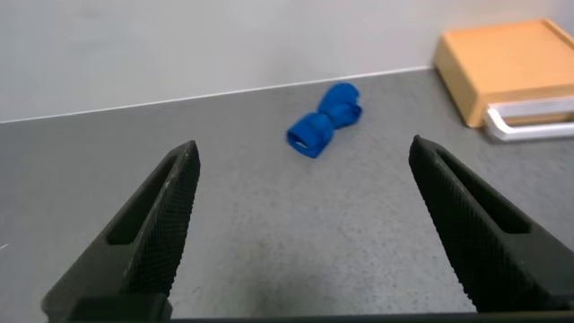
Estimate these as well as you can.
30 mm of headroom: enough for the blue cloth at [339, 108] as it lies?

no

